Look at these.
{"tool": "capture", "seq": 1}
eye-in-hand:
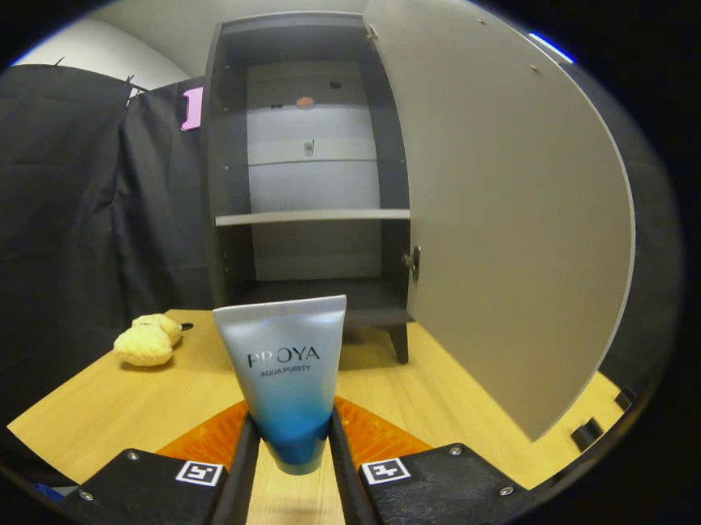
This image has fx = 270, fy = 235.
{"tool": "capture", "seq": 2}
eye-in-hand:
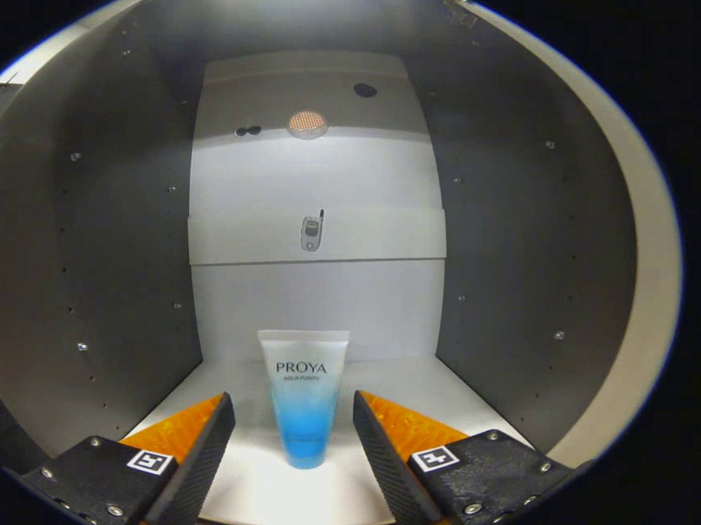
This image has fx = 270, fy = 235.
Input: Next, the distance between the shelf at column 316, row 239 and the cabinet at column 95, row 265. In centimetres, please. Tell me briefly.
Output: The distance is about 24.2cm.
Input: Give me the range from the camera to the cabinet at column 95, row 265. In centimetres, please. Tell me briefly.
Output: Roughly 13.2cm from the viewpoint.
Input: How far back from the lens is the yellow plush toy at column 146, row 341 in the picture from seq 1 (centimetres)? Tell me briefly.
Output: Depth: 39.4cm.
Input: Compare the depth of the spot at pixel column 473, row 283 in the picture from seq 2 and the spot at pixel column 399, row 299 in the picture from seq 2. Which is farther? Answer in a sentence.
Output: The spot at pixel column 399, row 299 in the picture from seq 2, it's more distant.
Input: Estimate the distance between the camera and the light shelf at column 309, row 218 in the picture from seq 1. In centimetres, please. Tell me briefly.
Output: Approximately 39.7cm.
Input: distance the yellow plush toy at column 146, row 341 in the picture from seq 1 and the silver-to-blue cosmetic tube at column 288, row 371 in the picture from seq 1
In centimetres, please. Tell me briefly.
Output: It's about 50.1cm.
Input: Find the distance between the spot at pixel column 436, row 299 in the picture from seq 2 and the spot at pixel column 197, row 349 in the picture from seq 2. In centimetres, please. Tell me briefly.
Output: 33.7cm or so.
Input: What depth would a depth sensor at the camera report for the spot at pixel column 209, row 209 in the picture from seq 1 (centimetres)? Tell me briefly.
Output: Roughly 37.6cm from the viewpoint.
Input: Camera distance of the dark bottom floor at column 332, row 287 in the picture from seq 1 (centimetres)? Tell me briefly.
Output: Estimated at 60.3cm.
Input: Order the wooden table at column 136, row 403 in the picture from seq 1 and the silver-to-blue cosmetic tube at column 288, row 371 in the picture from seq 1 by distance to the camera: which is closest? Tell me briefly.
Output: The silver-to-blue cosmetic tube is closest.
